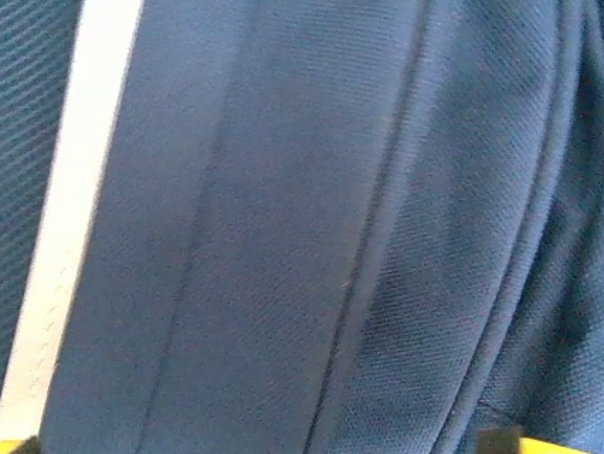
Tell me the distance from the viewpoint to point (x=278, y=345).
10.6 cm
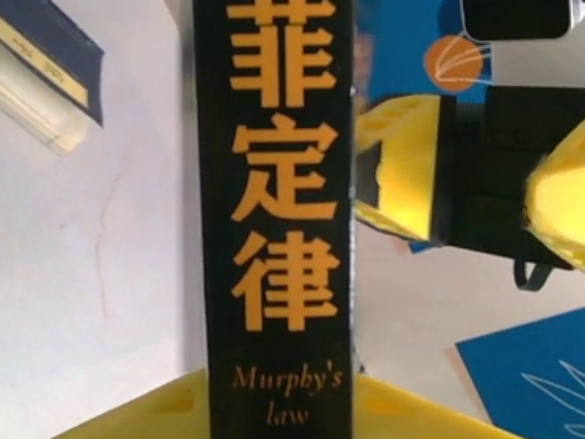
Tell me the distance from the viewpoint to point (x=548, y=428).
75.6 cm
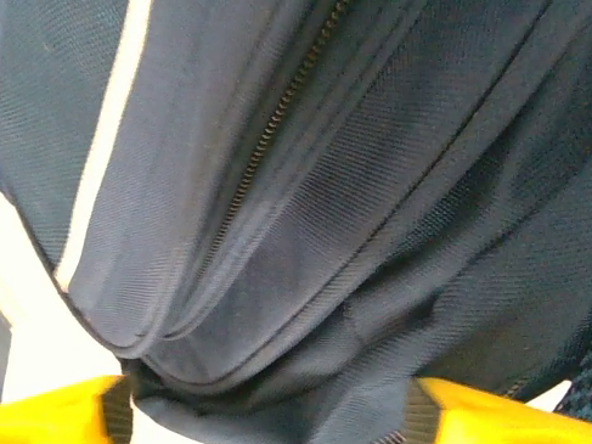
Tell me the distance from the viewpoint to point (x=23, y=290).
35.9 cm
